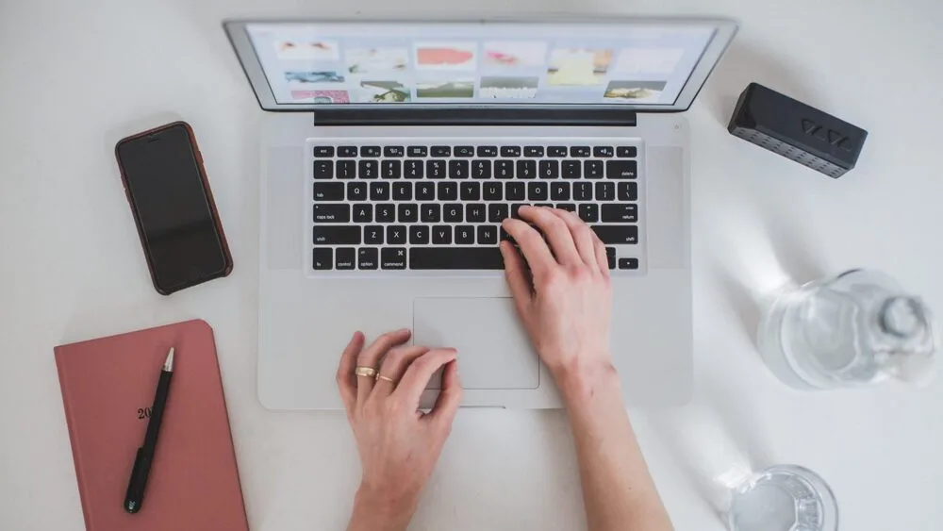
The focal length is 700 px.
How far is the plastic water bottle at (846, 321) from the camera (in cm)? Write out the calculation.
Opposite edges: (757, 336), (932, 321)
Actual size across the view: about 18.8 cm
Size in the image = sqrt((932 - 757)^2 + (336 - 321)^2) = 176 px
Distance from the camera = focal length * actual size / size in the image = 700 * 18.8 / 176 = 74.8 cm
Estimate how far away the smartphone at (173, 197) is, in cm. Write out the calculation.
Opposite edges: (150, 129), (197, 285)
Actual size across the view: about 17.8 cm
Size in the image = sqrt((197 - 150)^2 + (285 - 129)^2) = 163 px
Distance from the camera = focal length * actual size / size in the image = 700 * 17.8 / 163 = 76.4 cm
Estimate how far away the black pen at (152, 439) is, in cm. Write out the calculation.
Opposite edges: (172, 346), (130, 513)
Actual size across the view: about 18.0 cm
Size in the image = sqrt((172 - 130)^2 + (513 - 346)^2) = 172 px
Distance from the camera = focal length * actual size / size in the image = 700 * 18.0 / 172 = 73.3 cm
